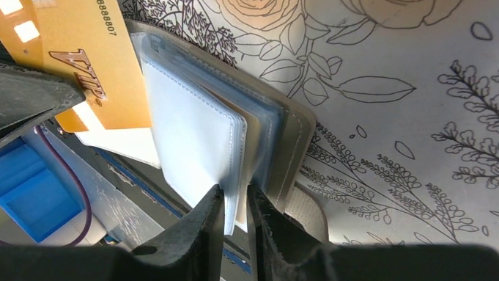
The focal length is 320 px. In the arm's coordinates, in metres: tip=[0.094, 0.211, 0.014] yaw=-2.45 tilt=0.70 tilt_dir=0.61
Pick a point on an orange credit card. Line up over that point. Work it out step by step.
Orange credit card: at (52, 15)
Going straight down, the gripper lands at: (235, 190)
Offset right in the image ≈ -0.078 m
Offset up in the image ≈ 0.069 m
Image right, in the arm's axes = (cos(yaw), sin(yaw)) = (cos(-2.45), sin(-2.45)) = (-0.770, -0.638)
Image up, in the arm's axes = (-sin(yaw), cos(yaw)) = (0.638, -0.770)
Move = offset right · image right + offset up · image up = -0.078 · (-0.770, -0.638) + 0.069 · (0.638, -0.770) = (0.104, -0.003) m
New position = tip + move = (0.094, 0.211) + (0.104, -0.003) = (0.198, 0.208) m
Distance to move = √(0.104² + (-0.003)²) = 0.104 m
Lined up before moving (within 0.02 m)? 0.104 ≥ 0.02, so no
